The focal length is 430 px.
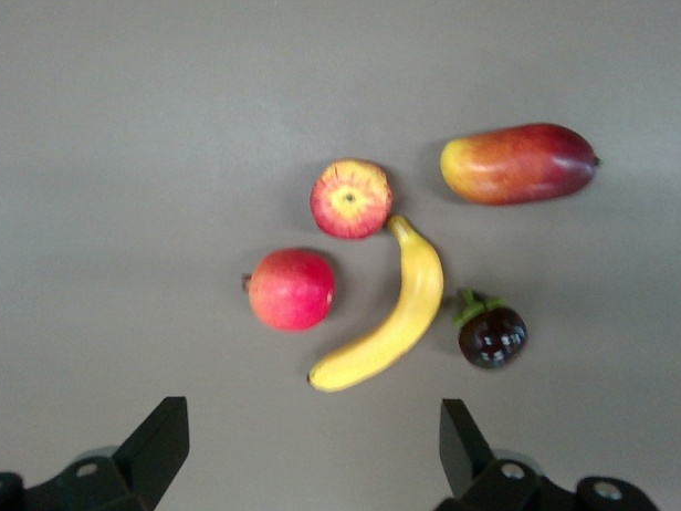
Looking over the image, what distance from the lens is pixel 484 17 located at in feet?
1.21

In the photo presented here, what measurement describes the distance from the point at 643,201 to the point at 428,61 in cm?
22.8

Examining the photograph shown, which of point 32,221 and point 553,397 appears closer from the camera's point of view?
point 553,397

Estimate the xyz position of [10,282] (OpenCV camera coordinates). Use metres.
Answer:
(-0.386, 0.032, 0.496)

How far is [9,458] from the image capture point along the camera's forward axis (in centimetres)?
55.0

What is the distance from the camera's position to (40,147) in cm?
45.6

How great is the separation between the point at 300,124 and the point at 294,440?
1.122 ft

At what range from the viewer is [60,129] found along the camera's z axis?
0.45m

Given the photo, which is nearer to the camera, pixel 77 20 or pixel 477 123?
pixel 477 123

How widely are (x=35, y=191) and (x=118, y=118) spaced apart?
5.21 inches

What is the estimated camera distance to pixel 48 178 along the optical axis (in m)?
0.46

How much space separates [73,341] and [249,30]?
0.40 meters

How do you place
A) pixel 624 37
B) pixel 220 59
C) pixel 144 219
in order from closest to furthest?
pixel 624 37 → pixel 220 59 → pixel 144 219

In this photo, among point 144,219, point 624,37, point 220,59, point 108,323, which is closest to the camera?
point 624,37

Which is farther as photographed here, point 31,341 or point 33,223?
point 31,341

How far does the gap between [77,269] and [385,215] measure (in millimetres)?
357

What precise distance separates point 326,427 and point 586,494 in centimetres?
40.7

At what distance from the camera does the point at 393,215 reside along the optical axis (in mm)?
414

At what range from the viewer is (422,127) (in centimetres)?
39.3

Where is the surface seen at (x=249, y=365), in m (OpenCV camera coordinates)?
(-0.101, 0.121, 0.470)

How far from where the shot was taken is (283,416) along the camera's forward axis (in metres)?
0.48

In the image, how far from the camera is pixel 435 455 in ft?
1.50

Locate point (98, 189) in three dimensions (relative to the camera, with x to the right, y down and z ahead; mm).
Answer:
(-258, -70, 456)
